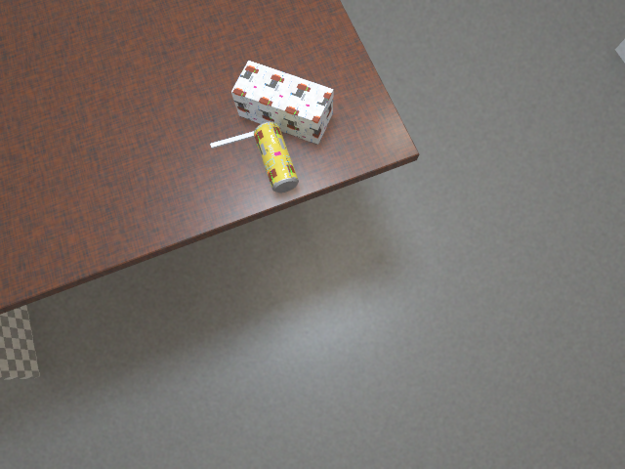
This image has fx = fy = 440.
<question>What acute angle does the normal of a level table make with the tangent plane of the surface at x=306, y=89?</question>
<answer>90°.</answer>
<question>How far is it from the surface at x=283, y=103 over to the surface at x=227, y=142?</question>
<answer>15.0 centimeters.</answer>
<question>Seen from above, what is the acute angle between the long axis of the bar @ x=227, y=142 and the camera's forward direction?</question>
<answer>78°.</answer>
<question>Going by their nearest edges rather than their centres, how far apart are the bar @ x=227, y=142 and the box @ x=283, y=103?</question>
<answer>0.8 centimeters.</answer>
